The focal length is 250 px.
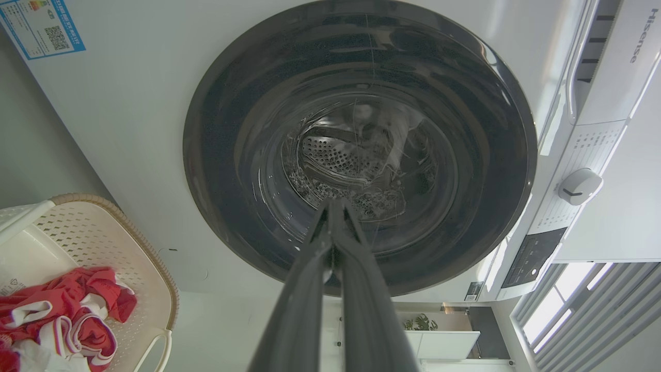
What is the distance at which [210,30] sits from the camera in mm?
287

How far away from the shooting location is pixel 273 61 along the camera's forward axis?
11.23 inches

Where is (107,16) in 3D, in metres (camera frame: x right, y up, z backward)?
(-0.275, 0.222, -0.290)

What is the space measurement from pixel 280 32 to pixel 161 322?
0.492 m

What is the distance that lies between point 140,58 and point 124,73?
37 mm

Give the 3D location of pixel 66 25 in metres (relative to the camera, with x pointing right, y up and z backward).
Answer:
(-0.342, 0.223, -0.298)

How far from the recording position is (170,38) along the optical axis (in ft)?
0.974

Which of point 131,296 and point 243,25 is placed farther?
point 131,296

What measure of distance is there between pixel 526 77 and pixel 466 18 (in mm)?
99

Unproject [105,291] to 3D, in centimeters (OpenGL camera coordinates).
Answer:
(-37.3, -15.5, -39.8)

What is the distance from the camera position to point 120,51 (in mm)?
312

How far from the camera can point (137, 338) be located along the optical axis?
409 mm

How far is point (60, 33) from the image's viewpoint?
305 mm

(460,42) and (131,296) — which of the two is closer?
(460,42)

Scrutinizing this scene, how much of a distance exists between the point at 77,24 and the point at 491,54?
505 millimetres

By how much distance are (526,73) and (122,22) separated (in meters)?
0.484

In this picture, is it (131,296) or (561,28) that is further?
(131,296)

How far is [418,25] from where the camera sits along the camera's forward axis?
253 mm

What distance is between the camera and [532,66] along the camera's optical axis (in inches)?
10.76

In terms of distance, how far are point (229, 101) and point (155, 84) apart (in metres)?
0.114

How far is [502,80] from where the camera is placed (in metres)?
0.270
